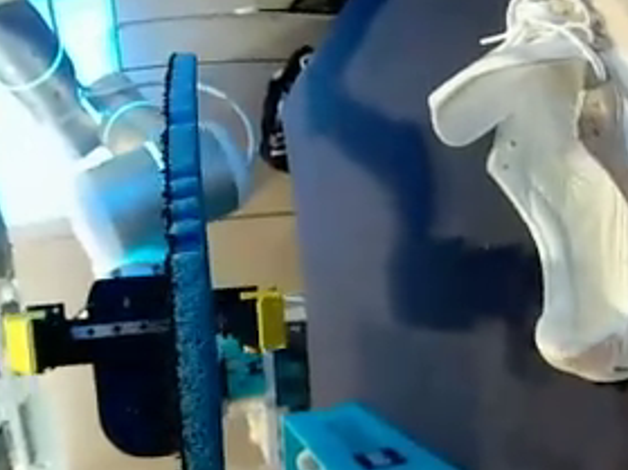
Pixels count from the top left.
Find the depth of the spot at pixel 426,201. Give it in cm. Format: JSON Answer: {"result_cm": 55.2}
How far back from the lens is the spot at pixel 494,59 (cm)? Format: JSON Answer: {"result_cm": 18.1}
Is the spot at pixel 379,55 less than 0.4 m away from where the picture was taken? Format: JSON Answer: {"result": false}
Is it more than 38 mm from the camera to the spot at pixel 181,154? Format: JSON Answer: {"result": true}
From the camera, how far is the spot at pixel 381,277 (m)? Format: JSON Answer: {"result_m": 0.690}
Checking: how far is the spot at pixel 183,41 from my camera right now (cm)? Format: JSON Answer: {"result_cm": 217.9}
